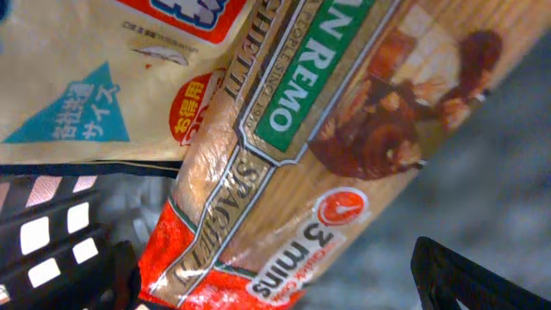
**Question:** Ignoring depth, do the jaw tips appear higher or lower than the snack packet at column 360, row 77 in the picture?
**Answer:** Lower.

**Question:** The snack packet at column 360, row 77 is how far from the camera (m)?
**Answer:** 0.087 m.

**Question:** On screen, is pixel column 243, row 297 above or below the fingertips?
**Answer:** Below.

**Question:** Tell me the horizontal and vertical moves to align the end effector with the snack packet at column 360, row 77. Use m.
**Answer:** Right by 0.027 m / up by 0.056 m.

